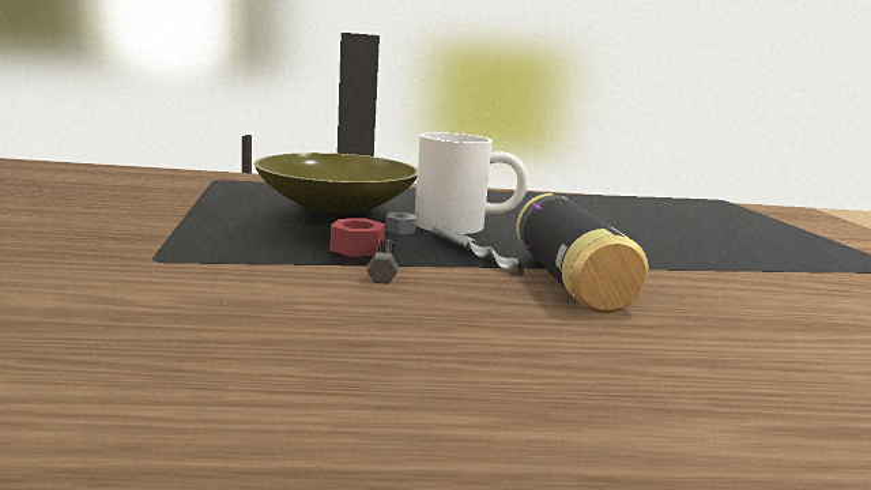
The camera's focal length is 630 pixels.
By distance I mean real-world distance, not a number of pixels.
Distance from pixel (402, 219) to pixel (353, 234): 3 in
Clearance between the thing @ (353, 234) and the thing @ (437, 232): 2 in
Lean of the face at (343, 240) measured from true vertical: 0 deg
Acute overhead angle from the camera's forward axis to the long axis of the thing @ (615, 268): 10 deg
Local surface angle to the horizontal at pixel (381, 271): 90 deg
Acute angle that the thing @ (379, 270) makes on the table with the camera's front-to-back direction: 2 deg
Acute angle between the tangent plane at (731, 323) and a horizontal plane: 0 deg
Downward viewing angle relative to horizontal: 16 deg
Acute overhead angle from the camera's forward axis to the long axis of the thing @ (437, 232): 34 deg
